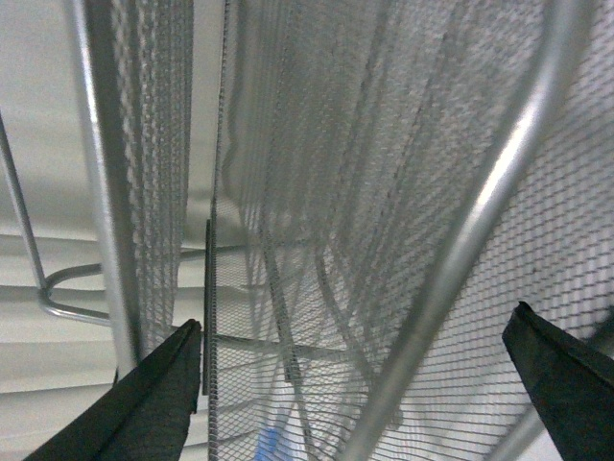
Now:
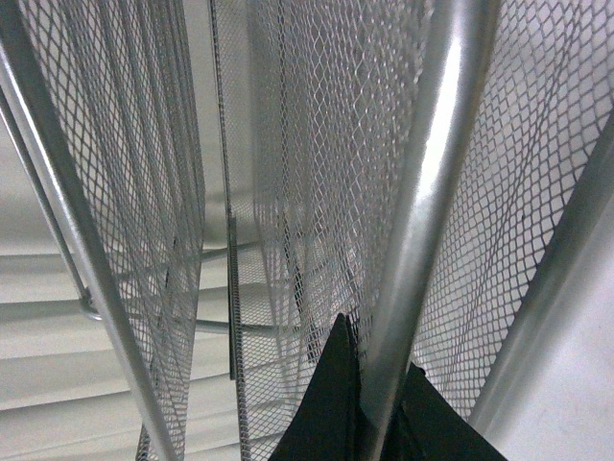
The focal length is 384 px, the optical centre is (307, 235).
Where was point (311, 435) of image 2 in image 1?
on the gripper
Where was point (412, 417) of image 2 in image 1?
on the gripper
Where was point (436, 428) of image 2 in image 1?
on the gripper
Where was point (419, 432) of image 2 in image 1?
on the gripper
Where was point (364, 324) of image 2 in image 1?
on the gripper
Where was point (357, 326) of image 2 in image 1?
on the gripper
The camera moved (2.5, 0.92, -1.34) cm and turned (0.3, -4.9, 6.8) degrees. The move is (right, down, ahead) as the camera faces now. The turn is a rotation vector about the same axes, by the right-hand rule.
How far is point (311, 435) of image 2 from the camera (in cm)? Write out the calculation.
Same point in image 1: it moves with the camera, so can't triangulate
Estimated depth ≈ 6.1 cm
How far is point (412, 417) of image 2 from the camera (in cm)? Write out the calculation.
Same point in image 1: it moves with the camera, so can't triangulate
Estimated depth ≈ 6.5 cm
